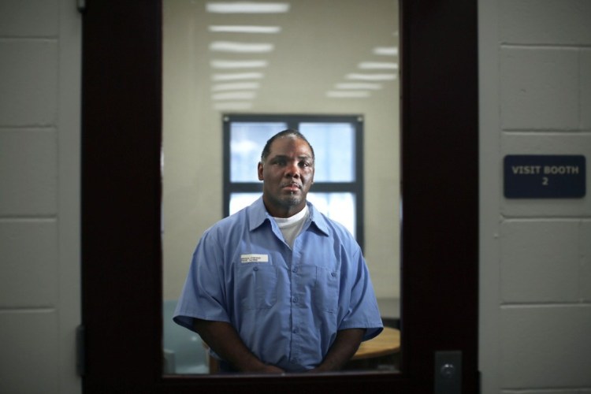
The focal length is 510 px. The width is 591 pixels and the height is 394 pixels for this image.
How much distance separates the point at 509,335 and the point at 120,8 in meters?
1.19

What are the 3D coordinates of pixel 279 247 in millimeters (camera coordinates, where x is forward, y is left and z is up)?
(2064, 66, -206)

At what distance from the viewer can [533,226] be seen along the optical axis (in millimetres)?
1228

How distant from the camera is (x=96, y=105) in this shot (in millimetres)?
1148

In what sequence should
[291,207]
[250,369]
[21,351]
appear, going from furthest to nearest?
[291,207], [250,369], [21,351]

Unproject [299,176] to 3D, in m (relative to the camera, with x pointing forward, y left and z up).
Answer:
(2.27, -0.02, 0.09)

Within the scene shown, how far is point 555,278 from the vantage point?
4.04ft

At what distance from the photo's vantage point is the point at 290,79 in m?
3.85

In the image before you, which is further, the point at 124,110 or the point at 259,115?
the point at 259,115

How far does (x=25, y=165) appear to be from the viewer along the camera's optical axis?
1143mm

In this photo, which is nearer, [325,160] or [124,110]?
[124,110]

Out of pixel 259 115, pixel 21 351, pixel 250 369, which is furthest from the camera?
pixel 259 115

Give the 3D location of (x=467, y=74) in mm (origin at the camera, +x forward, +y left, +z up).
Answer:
(1207, -409, 291)

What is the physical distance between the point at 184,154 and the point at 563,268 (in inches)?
110

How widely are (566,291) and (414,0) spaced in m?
0.79

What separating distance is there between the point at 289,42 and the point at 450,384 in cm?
309

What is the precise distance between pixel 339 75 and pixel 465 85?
2.74 metres

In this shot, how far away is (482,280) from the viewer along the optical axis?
3.98 feet

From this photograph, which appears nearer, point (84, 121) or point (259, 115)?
point (84, 121)

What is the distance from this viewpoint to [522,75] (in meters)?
1.23

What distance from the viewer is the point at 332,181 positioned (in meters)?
3.88

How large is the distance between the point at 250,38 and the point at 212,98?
0.52m

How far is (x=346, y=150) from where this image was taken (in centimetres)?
392
